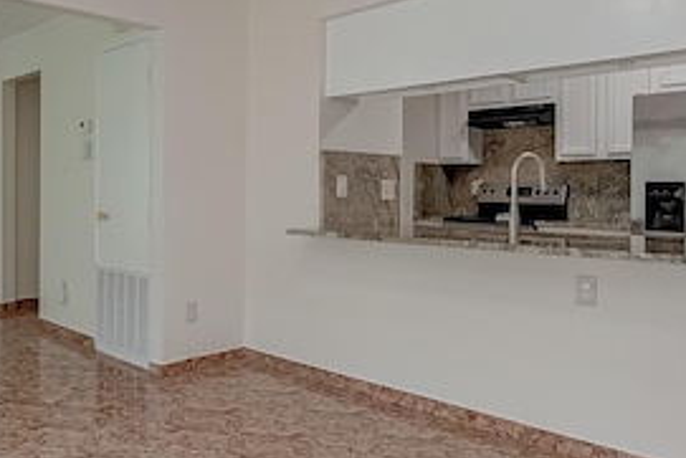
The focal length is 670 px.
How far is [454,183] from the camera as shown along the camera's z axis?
5.69m

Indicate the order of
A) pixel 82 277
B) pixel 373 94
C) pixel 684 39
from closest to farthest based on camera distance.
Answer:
pixel 684 39 < pixel 373 94 < pixel 82 277

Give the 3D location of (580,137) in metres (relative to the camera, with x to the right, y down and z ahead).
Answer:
(1.61, -0.65, 4.88)

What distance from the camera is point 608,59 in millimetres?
2911

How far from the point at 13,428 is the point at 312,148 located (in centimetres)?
216

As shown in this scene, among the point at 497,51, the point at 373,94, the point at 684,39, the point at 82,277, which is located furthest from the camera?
the point at 82,277

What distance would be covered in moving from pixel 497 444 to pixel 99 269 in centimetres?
270

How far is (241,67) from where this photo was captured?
432 centimetres

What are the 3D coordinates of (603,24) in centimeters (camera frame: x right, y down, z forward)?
(105, -86, 289)

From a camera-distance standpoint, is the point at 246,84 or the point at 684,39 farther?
the point at 246,84

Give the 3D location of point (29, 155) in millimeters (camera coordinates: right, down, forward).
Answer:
(-2904, -680, 5867)

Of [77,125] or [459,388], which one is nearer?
[459,388]

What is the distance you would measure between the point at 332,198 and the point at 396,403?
3.98 feet

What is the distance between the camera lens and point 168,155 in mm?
3901

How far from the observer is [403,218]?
15.0ft

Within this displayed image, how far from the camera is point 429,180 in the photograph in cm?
542

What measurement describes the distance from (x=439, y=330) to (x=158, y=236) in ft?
5.58

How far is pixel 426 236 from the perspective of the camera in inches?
134

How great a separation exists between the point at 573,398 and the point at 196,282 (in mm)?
2184

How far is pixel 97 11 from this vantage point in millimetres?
3496

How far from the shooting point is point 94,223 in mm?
4558

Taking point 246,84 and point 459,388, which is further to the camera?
point 246,84

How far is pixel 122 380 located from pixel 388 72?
2320 millimetres
